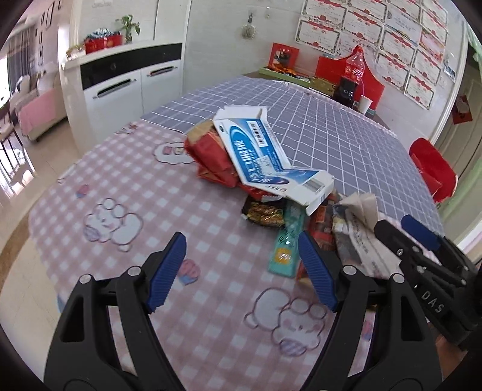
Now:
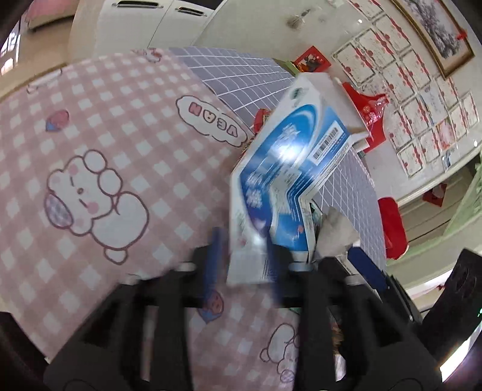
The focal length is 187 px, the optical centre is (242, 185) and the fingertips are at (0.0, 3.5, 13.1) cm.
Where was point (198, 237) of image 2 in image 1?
[175, 227]
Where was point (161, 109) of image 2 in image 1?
[143, 161]
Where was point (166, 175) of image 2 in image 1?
[151, 196]
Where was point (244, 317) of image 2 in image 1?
[220, 281]
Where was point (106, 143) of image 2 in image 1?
[113, 192]
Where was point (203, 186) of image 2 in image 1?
[178, 195]
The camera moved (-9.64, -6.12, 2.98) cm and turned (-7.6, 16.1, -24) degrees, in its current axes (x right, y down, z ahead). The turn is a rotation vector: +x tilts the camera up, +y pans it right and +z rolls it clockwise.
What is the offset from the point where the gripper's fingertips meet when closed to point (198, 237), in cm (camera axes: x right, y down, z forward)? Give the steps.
In image 1: (175, 227)
Lens distortion: small
With the camera's turn undone = (175, 227) rotated by (7.6, -16.1, 24) degrees = (101, 159)
Shift in x = 101 - 198 = -97 px
Pixels from centre = 101 - 242 = -141 px
Depth = (focal length * move right - pixels from centre * move ahead) / shift = (187 * (-9.64) - (-141) * 2.98) / (-97) = (-1802.68 - (-420.18)) / (-97) = -1382.5 / (-97) = 14.3 cm
Right of the camera ~ -3.6 cm
Down from the camera ~ 4.2 cm
Offset = (right, down, depth) - fingertips = (-3.6, 4.2, 14.3) - (0.0, 3.5, 13.1) = (-3.6, 0.7, 1.2) cm
Between the fingers? maybe
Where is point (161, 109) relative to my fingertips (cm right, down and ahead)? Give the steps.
In image 1: (143, 161)
Lens distortion: too large to triangulate
Estimated depth ~ 16.6 cm
Right of the camera ~ -8.3 cm
Down from the camera ~ -7.7 cm
Offset = (right, down, depth) - fingertips = (-8.3, -7.7, 16.6) - (0.0, 3.5, 13.1) = (-8.3, -11.2, 3.5) cm
Between the fingers? no
